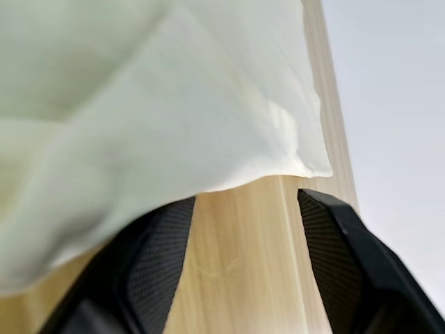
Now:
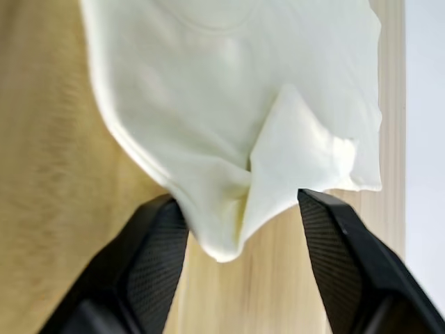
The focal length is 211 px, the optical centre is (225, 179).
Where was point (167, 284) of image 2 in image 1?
on the gripper
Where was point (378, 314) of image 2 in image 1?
on the gripper
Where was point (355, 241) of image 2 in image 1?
on the gripper
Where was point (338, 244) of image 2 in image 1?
on the gripper
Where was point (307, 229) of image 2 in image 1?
on the gripper
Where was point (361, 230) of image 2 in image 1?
on the gripper
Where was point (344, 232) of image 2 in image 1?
on the gripper
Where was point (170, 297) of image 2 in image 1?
on the gripper
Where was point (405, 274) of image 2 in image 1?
on the gripper
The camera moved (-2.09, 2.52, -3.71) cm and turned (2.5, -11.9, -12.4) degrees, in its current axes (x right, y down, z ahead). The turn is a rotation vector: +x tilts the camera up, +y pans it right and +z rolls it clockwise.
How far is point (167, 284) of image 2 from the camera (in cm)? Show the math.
Match in image 1: it moves with the camera, so can't triangulate
Estimated depth ≈ 7.3 cm
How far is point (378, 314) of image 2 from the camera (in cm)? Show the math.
Match in image 1: it moves with the camera, so can't triangulate
Estimated depth ≈ 5.4 cm
